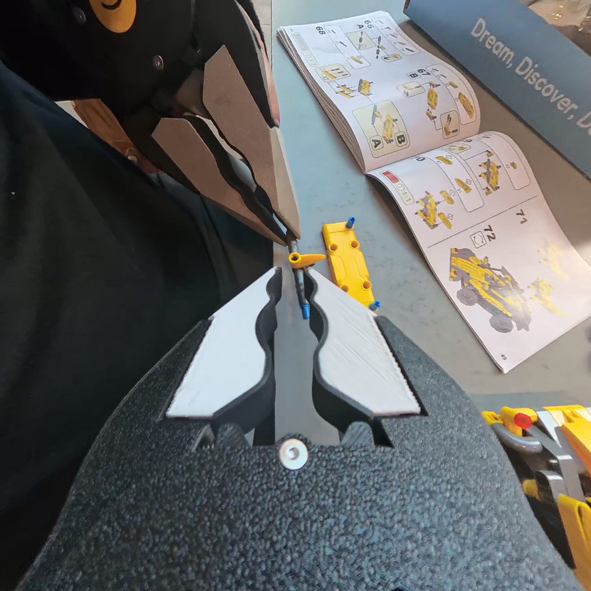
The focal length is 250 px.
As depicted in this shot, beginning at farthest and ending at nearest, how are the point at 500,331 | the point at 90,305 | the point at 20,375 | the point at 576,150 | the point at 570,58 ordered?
the point at 576,150, the point at 570,58, the point at 500,331, the point at 90,305, the point at 20,375

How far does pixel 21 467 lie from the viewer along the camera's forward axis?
0.117m

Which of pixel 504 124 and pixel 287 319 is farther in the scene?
pixel 504 124

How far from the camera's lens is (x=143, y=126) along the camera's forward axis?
0.474 ft

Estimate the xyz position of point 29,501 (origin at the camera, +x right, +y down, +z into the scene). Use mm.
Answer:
(-137, 106, 128)

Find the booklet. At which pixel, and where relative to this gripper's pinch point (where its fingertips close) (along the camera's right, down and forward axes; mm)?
[448, 179], offset (123, -79, 47)

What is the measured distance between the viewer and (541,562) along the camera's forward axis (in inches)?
1.63

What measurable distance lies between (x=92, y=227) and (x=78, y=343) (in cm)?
6.6

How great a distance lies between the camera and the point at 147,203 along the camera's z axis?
20.5cm

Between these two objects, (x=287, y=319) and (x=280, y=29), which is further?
(x=280, y=29)

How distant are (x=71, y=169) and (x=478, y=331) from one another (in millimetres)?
283

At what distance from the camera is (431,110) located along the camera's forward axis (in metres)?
0.217

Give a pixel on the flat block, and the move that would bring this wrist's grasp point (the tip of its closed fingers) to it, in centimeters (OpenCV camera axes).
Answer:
(348, 265), offset (3.8, -0.7, 2.5)

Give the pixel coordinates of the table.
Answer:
(400, 287)

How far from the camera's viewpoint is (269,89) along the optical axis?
0.156 m

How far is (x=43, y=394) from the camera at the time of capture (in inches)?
4.59

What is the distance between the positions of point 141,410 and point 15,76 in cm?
22.0

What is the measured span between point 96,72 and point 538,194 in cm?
32.4

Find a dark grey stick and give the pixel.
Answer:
(300, 284)

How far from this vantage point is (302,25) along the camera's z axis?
0.261m

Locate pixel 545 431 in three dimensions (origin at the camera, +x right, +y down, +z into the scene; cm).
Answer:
(13.6, 7.4, 13.5)
